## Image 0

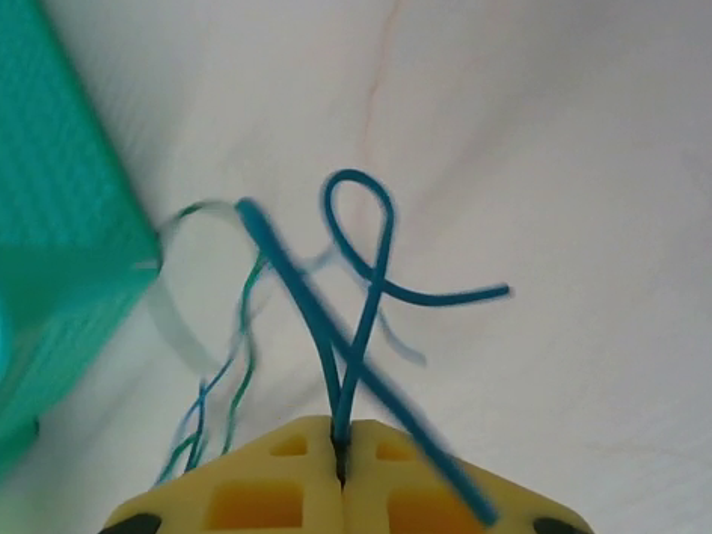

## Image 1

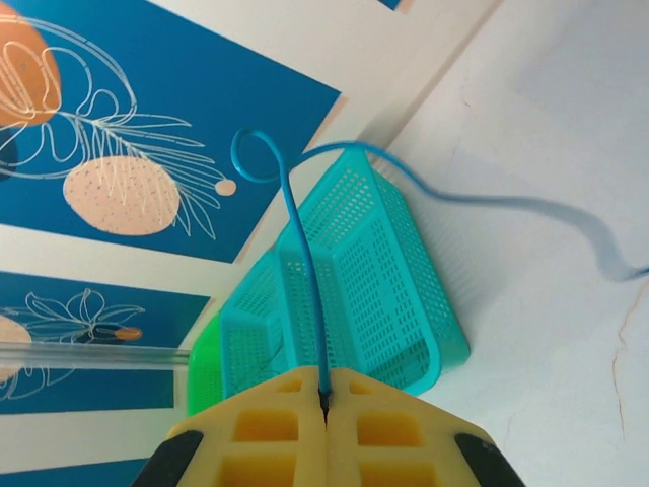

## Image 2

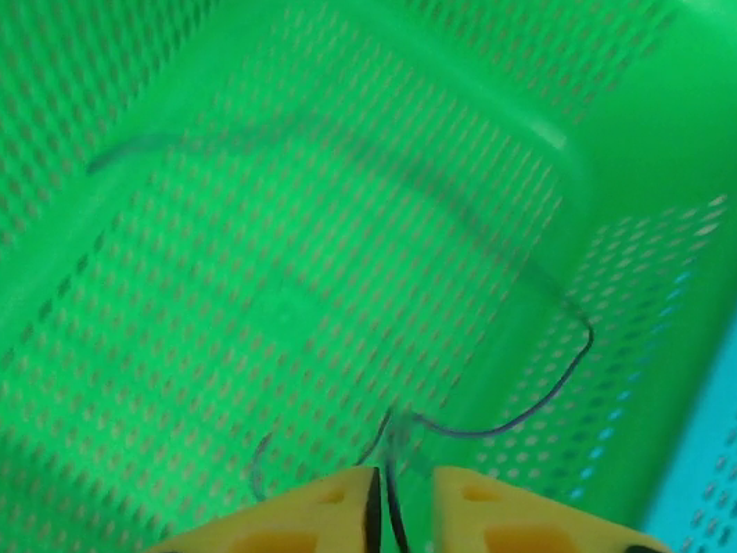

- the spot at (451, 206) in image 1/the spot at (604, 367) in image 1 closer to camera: The spot at (604, 367) in image 1.
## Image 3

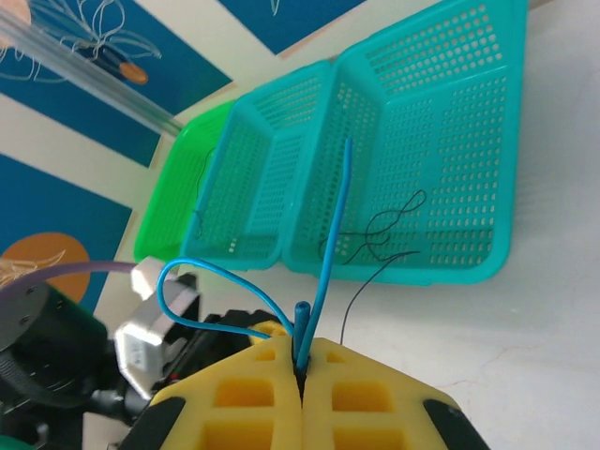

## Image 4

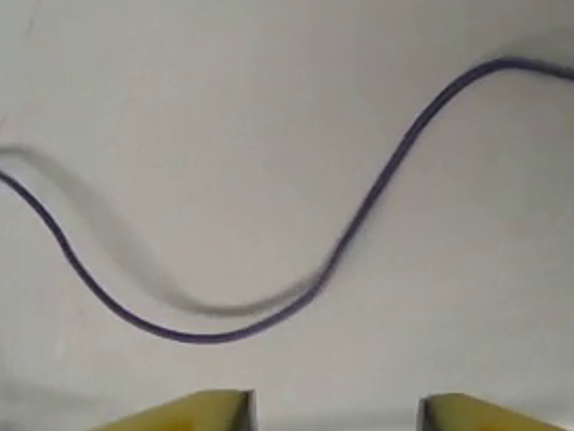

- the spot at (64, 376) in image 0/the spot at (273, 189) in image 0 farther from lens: The spot at (64, 376) in image 0.
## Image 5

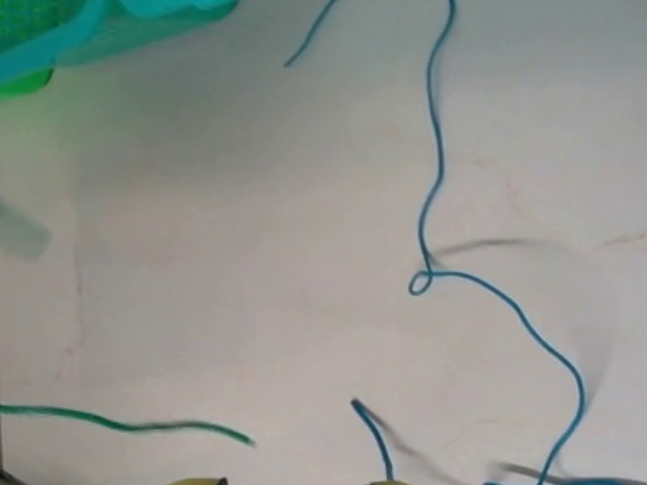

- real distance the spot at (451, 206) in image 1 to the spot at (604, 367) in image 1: 25 centimetres.
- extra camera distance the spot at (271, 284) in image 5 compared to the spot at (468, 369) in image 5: 9 centimetres.
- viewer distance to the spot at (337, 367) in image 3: 7 centimetres.
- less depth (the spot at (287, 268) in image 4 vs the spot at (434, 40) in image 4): The spot at (434, 40) in image 4.
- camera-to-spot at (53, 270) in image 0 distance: 26 centimetres.
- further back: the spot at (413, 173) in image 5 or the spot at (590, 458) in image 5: The spot at (413, 173) in image 5.
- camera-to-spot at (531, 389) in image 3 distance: 33 centimetres.
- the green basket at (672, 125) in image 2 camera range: 23 centimetres.
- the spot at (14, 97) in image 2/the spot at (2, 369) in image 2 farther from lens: The spot at (2, 369) in image 2.
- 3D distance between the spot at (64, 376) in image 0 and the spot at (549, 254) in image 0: 32 centimetres.
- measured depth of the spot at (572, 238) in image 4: 13 centimetres.
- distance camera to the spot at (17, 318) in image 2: 23 centimetres.
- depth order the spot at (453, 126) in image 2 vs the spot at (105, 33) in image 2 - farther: The spot at (453, 126) in image 2.
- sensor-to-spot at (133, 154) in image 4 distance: 17 centimetres.
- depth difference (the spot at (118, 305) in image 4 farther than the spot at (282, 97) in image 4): 3 centimetres.
